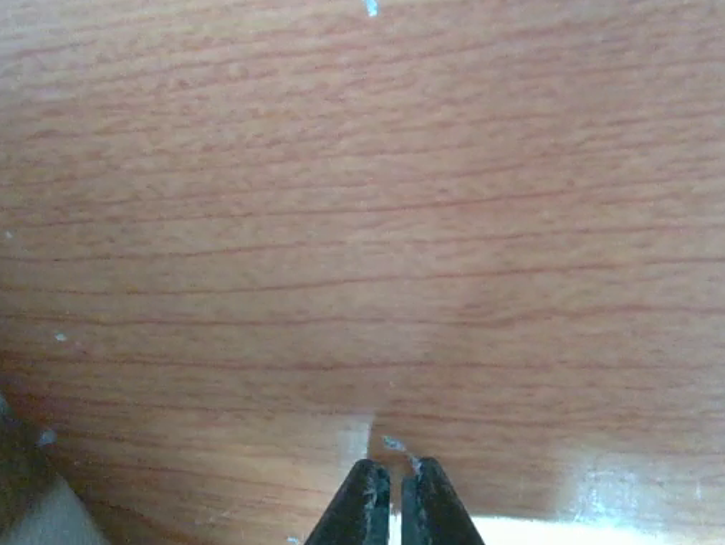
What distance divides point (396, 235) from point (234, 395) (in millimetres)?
42

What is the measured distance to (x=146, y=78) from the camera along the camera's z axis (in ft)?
0.296

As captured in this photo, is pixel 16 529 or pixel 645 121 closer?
pixel 645 121

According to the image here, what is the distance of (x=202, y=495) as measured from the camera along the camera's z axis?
0.109 metres

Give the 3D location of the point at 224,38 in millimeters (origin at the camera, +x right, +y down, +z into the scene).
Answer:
(-21, -35, 85)

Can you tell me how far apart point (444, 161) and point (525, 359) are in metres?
0.032

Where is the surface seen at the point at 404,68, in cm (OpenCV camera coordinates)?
(0.6, -2.9, 7.9)

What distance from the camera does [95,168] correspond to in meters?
0.097

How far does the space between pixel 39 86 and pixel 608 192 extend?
0.302 feet

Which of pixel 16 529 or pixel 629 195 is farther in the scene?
pixel 16 529

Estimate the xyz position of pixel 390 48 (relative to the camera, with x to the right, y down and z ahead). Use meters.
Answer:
(0.004, -0.031, 0.079)

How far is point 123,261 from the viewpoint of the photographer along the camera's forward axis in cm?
10.0

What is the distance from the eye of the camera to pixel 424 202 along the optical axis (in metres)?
0.083

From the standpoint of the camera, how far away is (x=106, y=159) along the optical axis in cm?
9.6

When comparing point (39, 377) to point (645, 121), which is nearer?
point (645, 121)

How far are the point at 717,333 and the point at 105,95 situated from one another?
100mm

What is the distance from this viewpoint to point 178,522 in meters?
0.112

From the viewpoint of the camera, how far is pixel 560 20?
0.237 feet

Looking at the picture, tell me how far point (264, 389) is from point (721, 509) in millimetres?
76

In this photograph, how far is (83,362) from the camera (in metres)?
0.108

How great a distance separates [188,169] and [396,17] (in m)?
0.040
